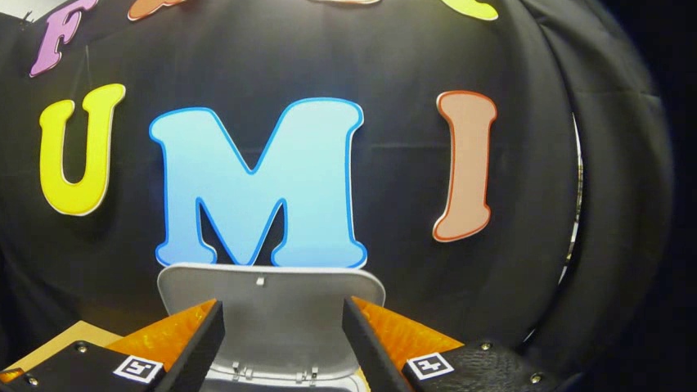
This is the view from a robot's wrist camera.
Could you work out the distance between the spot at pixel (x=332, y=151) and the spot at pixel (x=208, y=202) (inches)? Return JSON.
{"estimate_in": 7.7}
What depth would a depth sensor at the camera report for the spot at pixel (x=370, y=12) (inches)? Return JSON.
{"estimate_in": 14.7}
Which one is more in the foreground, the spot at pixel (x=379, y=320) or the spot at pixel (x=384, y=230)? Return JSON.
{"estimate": "spot at pixel (x=379, y=320)"}
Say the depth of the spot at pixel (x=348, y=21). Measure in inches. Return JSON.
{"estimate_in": 14.6}
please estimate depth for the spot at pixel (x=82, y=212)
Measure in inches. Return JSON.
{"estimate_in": 12.7}
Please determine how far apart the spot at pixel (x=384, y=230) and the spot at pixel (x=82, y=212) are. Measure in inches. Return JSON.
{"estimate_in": 22.2}
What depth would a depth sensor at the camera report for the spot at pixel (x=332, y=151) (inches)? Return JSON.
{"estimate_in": 14.5}
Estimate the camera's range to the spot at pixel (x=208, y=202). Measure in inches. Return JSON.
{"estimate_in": 13.8}
